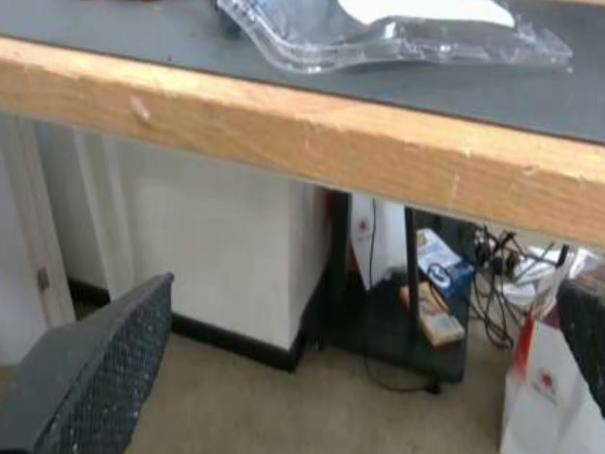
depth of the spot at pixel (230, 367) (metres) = 1.211
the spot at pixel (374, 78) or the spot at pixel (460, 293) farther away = spot at pixel (460, 293)
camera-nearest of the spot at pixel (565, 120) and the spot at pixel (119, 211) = spot at pixel (565, 120)
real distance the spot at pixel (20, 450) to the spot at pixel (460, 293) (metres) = 1.350
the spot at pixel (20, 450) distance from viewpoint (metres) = 0.067
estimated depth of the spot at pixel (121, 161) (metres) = 1.160
